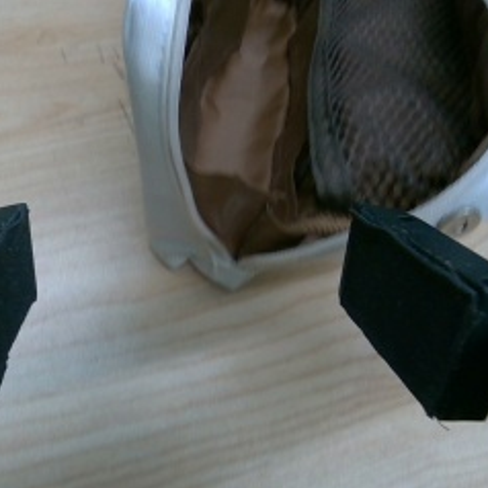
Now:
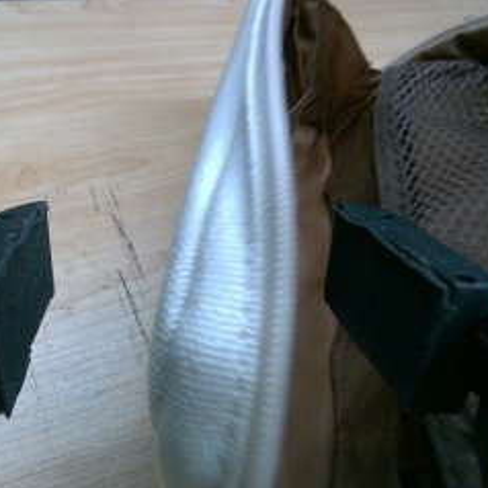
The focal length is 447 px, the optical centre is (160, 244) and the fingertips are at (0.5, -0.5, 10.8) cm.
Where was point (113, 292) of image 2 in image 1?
[114, 113]
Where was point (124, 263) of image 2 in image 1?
[123, 95]
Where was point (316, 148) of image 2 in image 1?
[286, 19]
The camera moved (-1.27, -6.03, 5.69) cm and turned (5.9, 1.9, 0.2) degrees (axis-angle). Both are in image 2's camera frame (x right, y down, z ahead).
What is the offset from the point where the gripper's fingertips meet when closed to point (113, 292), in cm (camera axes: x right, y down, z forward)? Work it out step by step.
Match in image 1: (114, 113)
Lens distortion: small
Without the rotation = (114, 113) rotated by (-5.9, -1.9, -0.2) degrees = (100, 161)
Disparity in y = 161 - 292 = -131 px
Pixels from centre = 161 - 244 = -83 px
Depth = (focal length * move down - pixels from centre * move ahead) / disparity = (447 * (-6.03) - (-83) * 5.69) / (-131) = (-2695.41 - (-472.27)) / (-131) = -2223.14 / (-131) = 17.0 cm
Right of the camera = (x - centre x) * depth / focal length = (113 - 160) * 17.0 / 447 = -1.8 cm
Down from the camera = (y - centre y) * depth / focal length = (292 - 244) * 17.0 / 447 = 1.8 cm
Offset = (right, down, depth) - fingertips = (-1.8, 1.8, 17.0) - (0.5, -0.5, 10.8) = (-2.3, 2.3, 6.2) cm
Between the fingers? no
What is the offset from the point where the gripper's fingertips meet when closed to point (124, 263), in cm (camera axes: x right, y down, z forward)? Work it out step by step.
Match in image 1: (123, 95)
Lens distortion: small
Without the rotation = (123, 95) rotated by (-5.9, -1.9, -0.2) degrees = (109, 144)
Disparity in y = 144 - 263 = -119 px
Pixels from centre = 144 - 244 = -100 px
Depth = (focal length * move down - pixels from centre * move ahead) / disparity = (447 * (-6.03) - (-100) * 5.69) / (-119) = (-2695.41 - (-569)) / (-119) = -2126.41 / (-119) = 17.9 cm
Right of the camera = (x - centre x) * depth / focal length = (124 - 160) * 17.9 / 447 = -1.4 cm
Down from the camera = (y - centre y) * depth / focal length = (263 - 244) * 17.9 / 447 = 0.8 cm
Offset = (right, down, depth) - fingertips = (-1.4, 0.8, 17.9) - (0.5, -0.5, 10.8) = (-1.9, 1.3, 7.1) cm
Between the fingers? no
